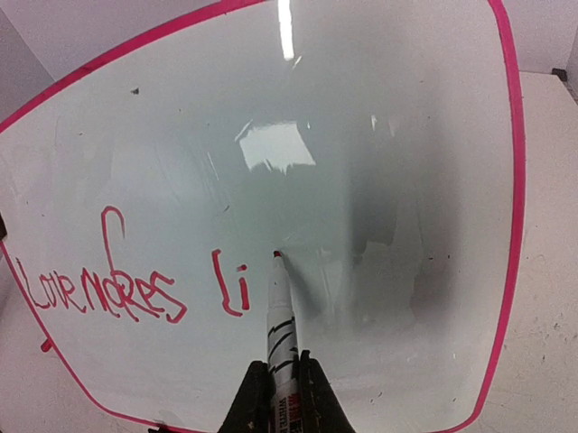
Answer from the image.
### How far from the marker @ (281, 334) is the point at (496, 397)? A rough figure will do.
9 in or so.

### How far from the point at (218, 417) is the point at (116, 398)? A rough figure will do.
4 in or so.

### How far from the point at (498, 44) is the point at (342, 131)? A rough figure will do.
3 in or so.

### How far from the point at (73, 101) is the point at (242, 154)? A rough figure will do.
4 in or so.

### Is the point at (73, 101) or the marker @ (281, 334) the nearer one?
Closer: the marker @ (281, 334)

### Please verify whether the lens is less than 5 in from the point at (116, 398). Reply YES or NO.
NO.

